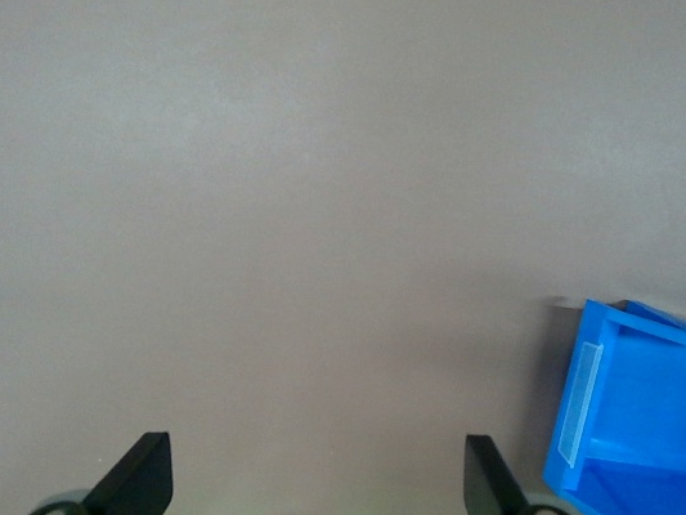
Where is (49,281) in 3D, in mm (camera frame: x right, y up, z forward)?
(-379, -31, 644)

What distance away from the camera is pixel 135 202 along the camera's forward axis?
0.62 meters

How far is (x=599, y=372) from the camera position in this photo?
1.821ft

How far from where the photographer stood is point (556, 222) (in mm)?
598

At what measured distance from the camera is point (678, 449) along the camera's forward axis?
629mm

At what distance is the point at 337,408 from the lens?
64.6 centimetres

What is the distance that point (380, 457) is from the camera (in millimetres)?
652

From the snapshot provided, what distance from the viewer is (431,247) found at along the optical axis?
0.61 meters

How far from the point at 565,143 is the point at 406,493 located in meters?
0.49

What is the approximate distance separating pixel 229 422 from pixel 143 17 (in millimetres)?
510

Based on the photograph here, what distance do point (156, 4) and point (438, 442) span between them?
63.7 centimetres

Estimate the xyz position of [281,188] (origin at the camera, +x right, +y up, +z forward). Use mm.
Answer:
(-75, 83, 610)

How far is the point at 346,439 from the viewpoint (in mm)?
651

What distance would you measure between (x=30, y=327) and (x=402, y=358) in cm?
49.0

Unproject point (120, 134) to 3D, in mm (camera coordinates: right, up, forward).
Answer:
(-270, 148, 612)

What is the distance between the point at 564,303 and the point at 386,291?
0.22 meters

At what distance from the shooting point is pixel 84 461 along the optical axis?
678 mm

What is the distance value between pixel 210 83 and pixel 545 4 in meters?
0.39
